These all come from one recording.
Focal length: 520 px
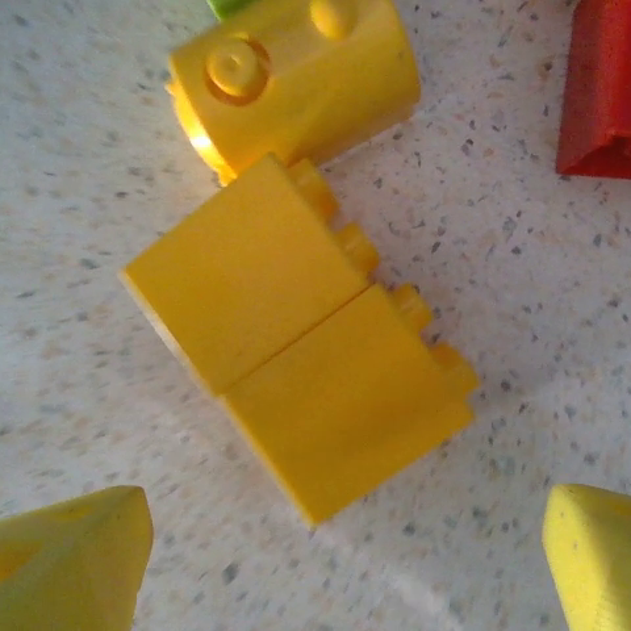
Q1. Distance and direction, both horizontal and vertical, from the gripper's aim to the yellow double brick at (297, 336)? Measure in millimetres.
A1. 9 millimetres left; 26 millimetres up.

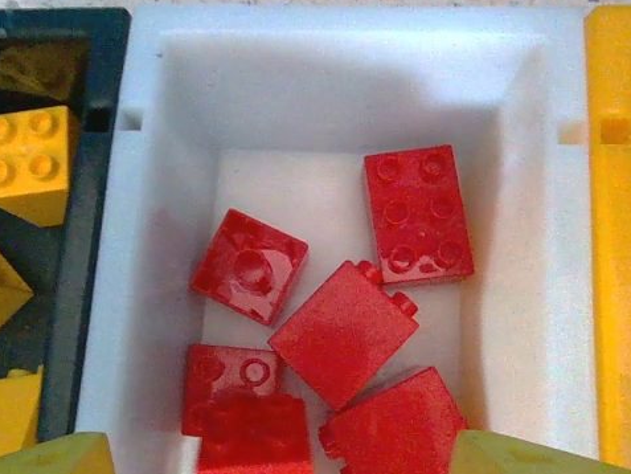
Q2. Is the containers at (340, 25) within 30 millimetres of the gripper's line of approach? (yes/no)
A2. No.

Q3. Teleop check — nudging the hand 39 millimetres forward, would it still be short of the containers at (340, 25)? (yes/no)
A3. Yes.

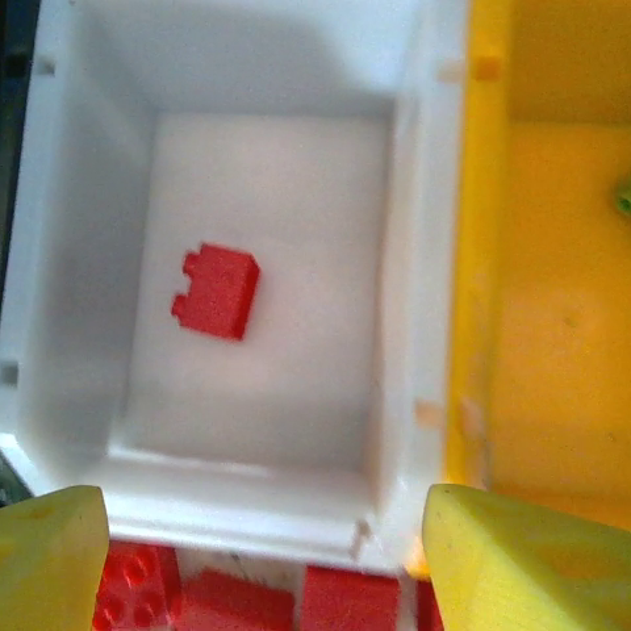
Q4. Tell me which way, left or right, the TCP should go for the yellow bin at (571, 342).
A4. Right.

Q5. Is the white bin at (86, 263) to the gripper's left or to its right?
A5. Left.

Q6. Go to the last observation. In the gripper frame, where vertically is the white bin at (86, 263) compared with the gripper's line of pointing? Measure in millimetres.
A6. 15 millimetres up.

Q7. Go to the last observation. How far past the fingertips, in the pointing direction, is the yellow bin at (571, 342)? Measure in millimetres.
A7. 102 millimetres.

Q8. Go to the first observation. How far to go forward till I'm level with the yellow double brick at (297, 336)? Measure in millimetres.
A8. 19 millimetres.

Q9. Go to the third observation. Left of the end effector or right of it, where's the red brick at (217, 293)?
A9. Left.

